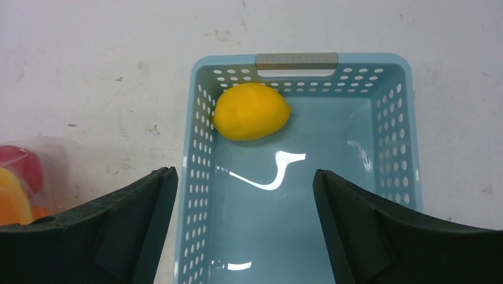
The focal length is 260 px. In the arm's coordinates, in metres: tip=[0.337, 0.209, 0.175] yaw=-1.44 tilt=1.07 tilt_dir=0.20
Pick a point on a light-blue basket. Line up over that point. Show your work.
Light-blue basket: at (250, 241)
Where the gripper would land: (265, 183)
Offset right in the image ≈ -0.019 m
Offset up in the image ≈ -0.067 m
Image right, in the arm's axes = (cos(yaw), sin(yaw)) = (cos(-1.44), sin(-1.44)) = (0.130, -0.991)
Image up, in the arm's axes = (-sin(yaw), cos(yaw)) = (0.991, 0.130)
Move = offset right × image right + offset up × image up = -0.019 × (0.130, -0.991) + (-0.067) × (0.991, 0.130) = (-0.069, 0.010) m
New position = tip + move = (0.337, 0.209) + (-0.069, 0.010) = (0.268, 0.219) m
Distance to move = √((-0.069)² + 0.010²) = 0.070 m
Lined up already (within 0.02 m)? 0.070 ≥ 0.02, so no
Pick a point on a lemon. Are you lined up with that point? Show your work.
Lemon: at (252, 107)
Where the gripper would land: (265, 183)
Offset right in the image ≈ -0.008 m
Offset up in the image ≈ 0.076 m
Image right, in the arm's axes = (cos(yaw), sin(yaw)) = (cos(-1.44), sin(-1.44)) = (0.130, -0.991)
Image up, in the arm's axes = (-sin(yaw), cos(yaw)) = (0.991, 0.130)
Move = offset right × image right + offset up × image up = -0.008 × (0.130, -0.991) + 0.076 × (0.991, 0.130) = (0.074, 0.018) m
New position = tip + move = (0.337, 0.209) + (0.074, 0.018) = (0.411, 0.227) m
Distance to move = √(0.074² + 0.018²) = 0.076 m
Lined up (within 0.02 m)? 0.076 ≥ 0.02, so no
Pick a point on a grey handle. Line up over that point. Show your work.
Grey handle: at (273, 61)
Where the gripper would land: (265, 183)
Offset right in the image ≈ 0.015 m
Offset up in the image ≈ 0.114 m
Image right, in the arm's axes = (cos(yaw), sin(yaw)) = (cos(-1.44), sin(-1.44)) = (0.130, -0.991)
Image up, in the arm's axes = (-sin(yaw), cos(yaw)) = (0.991, 0.130)
Move = offset right × image right + offset up × image up = 0.015 × (0.130, -0.991) + 0.114 × (0.991, 0.130) = (0.115, 0.000) m
New position = tip + move = (0.337, 0.209) + (0.115, 0.000) = (0.452, 0.209) m
Distance to move = √(0.115² + 0.000²) = 0.115 m
Lined up already (within 0.02 m)? 0.115 ≥ 0.02, so no
